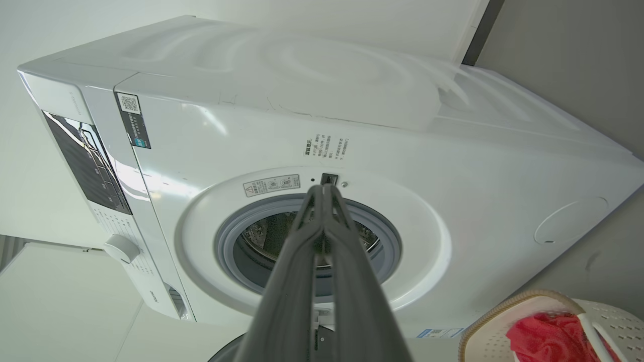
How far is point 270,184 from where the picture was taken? About 34.8 centimetres.
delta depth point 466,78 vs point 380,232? About 18.5 centimetres.
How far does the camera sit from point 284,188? About 35.4 centimetres.
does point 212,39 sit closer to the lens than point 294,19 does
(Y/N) Y.
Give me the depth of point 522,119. About 38.8 centimetres.
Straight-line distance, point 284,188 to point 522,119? About 39.3 centimetres.
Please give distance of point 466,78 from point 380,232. About 45.5 centimetres.
